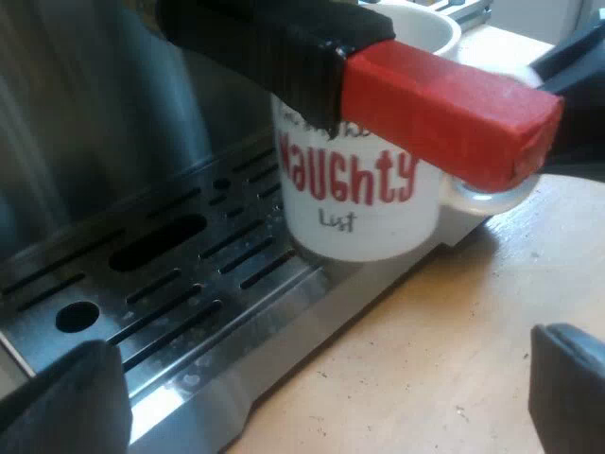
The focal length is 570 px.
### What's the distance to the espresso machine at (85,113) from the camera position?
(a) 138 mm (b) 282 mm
(b) 282 mm

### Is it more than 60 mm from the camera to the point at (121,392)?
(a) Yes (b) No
(a) Yes

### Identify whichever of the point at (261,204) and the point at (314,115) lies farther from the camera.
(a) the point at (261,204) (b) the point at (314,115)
(a) the point at (261,204)

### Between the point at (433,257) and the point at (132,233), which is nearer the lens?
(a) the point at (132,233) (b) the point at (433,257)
(a) the point at (132,233)

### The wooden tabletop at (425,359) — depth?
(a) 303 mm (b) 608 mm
(a) 303 mm

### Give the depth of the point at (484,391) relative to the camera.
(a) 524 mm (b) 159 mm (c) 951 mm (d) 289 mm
(d) 289 mm

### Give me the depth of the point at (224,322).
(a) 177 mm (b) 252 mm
(b) 252 mm

